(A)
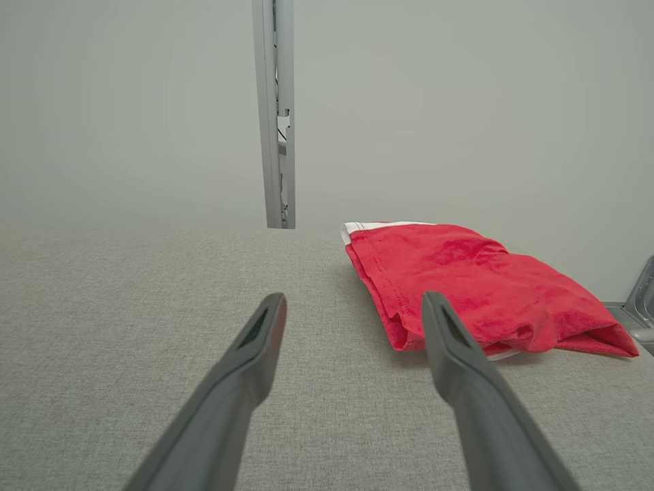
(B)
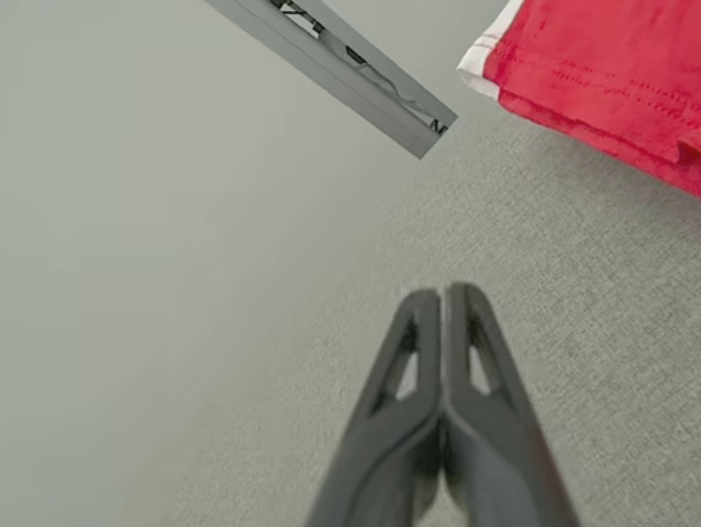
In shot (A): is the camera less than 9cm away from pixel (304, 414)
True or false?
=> false
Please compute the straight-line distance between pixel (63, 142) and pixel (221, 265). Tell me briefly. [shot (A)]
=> Roughly 62.8cm in a straight line.
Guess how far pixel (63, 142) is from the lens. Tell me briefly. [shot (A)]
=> I'd estimate 75.3cm.
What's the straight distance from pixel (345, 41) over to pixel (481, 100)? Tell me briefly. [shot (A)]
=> I get 30.5cm.
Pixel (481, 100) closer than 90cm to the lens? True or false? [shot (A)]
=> true
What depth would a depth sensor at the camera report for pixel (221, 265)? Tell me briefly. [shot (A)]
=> Approximately 38.3cm.
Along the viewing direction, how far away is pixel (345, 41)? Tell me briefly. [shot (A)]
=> Somewhere near 68.0cm.
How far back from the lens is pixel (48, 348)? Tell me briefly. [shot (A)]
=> 25.5cm from the camera.
